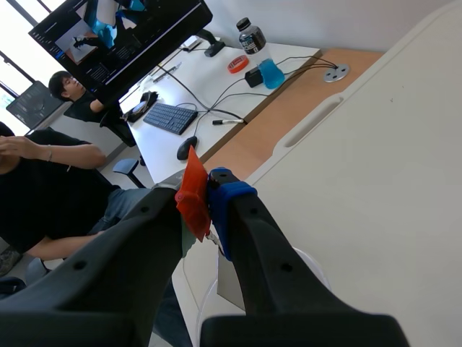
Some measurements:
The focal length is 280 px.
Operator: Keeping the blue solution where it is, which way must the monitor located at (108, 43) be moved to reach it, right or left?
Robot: right
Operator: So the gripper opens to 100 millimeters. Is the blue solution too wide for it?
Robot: No.
